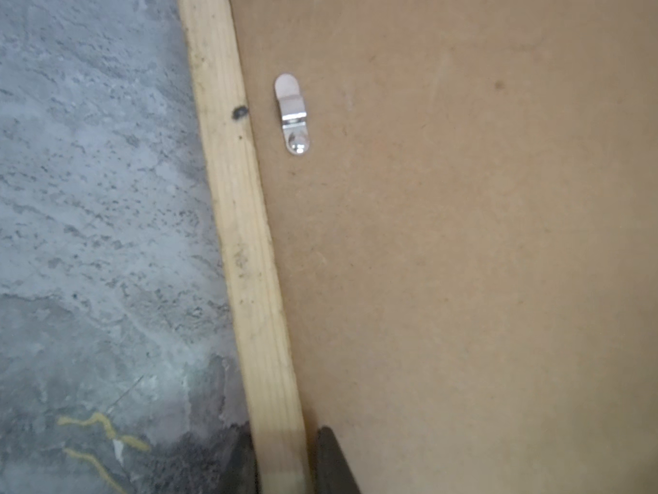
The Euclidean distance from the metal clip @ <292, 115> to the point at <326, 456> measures ninety-two millimetres.
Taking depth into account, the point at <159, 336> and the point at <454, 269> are one hundred millimetres apart.
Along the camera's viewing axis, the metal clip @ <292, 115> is one hundred four millimetres out.
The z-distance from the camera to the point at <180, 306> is ninety-eight millimetres.
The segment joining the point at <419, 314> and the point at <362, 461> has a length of forty-eight millimetres.
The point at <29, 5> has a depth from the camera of ninety-four millimetres.
